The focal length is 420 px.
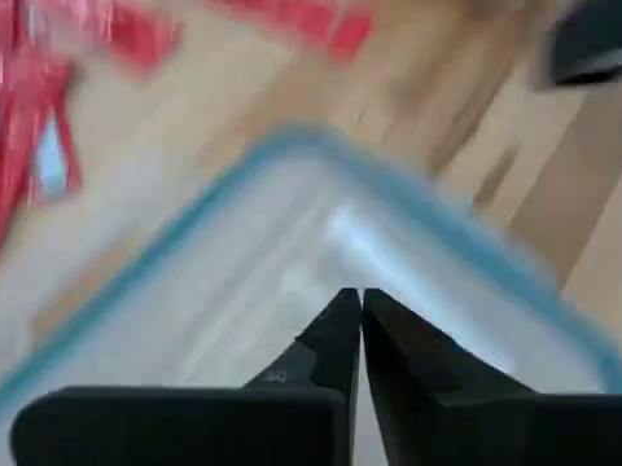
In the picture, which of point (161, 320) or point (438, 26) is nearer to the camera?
point (161, 320)

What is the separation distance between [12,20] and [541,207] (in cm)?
40.1

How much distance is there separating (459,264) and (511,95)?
144 millimetres

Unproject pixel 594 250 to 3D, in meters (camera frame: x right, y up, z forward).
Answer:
(0.180, -0.011, 0.265)

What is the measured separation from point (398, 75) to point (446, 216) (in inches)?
4.63

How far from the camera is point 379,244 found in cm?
26.2

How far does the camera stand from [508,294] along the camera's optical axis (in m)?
0.253

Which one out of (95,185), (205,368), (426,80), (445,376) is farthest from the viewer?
(426,80)

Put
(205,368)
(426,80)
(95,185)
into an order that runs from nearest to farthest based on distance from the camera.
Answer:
(205,368)
(95,185)
(426,80)

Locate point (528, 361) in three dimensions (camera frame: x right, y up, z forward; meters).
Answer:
(0.124, -0.074, 0.238)

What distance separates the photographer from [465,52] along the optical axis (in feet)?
1.068

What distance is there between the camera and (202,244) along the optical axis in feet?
0.839

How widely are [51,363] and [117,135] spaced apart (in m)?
0.150

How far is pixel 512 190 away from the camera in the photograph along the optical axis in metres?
0.280

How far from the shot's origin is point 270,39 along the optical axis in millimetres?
323

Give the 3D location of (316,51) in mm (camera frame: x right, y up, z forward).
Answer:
(4, 138, 319)

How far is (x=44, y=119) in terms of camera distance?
0.919 feet

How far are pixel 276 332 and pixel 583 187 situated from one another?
226mm

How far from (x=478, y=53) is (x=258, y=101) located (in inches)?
6.92

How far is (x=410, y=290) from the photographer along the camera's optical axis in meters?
0.251

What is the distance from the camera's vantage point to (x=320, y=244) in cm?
26.0

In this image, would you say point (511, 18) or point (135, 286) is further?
point (511, 18)

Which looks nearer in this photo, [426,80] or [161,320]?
[161,320]
